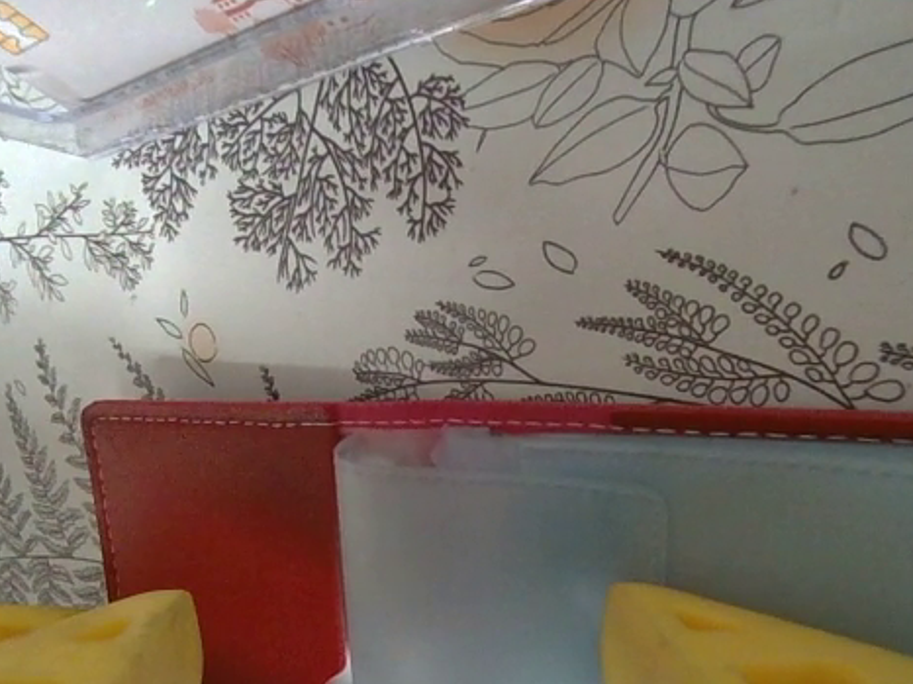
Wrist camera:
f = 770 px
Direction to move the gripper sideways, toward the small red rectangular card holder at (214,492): left.
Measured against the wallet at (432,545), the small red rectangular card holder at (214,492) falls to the left in the image.
